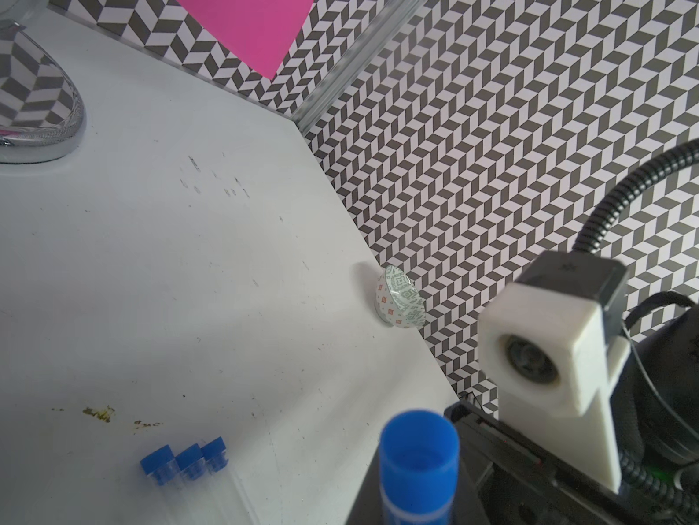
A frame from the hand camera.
Input: How far from the surface at <345, 469> is the surface at <478, 173>? Use a full sentence.
Output: Measured point to point, the surface at <478, 173> and the surface at <345, 469> are 52.5 cm apart.
Input: What distance separates the surface at <111, 403> from the camera? Use a full sentence.
Output: The image puts the surface at <111, 403> at a depth of 22.1 cm.
Input: Please determine whether the surface at <345, 469> is closer to the camera than the surface at <287, 253>. Answer yes or no.
Output: Yes
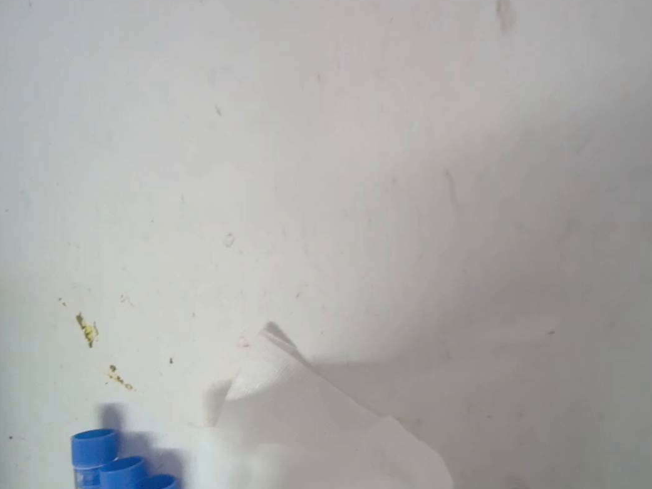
Input: How far from the surface at <589, 281> is the surface at <230, 24>? Use a full sentence.
Output: Measured point to point, the surface at <230, 24> and the surface at <589, 281> are 12.5 cm apart.
Input: What distance separates the surface at <67, 242> from the camera? Use a full sentence.
Output: The image puts the surface at <67, 242> at a depth of 17.0 cm.
Input: Please determine whether the surface at <455, 349> is closer to the camera than the surface at <230, 24>. Answer yes or no.
Output: Yes
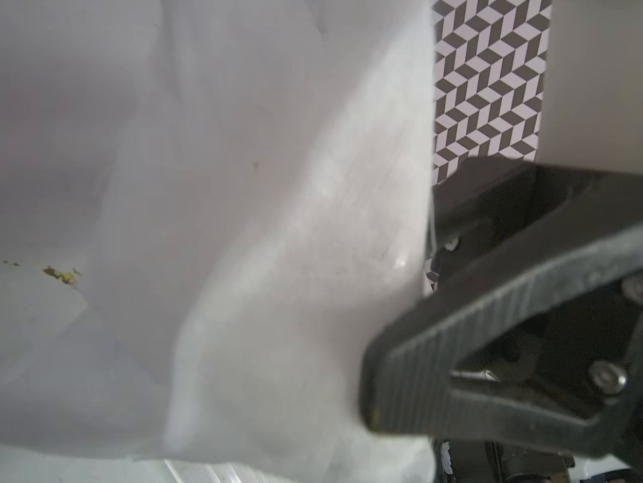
Input: How far from the surface at <81, 332> is the surface at <151, 461>? Use a full sentence.
Output: Measured point to point, the surface at <151, 461> and the surface at <81, 332> are 7.0 cm apart.
Input: What distance separates the surface at <81, 332> from the camera? Use a full sentence.
Output: The image puts the surface at <81, 332> at a depth of 17.2 cm.
Input: Please determine whether the surface at <70, 392> is closer to the camera than the surface at <492, 140>. Answer yes or no.
Output: Yes
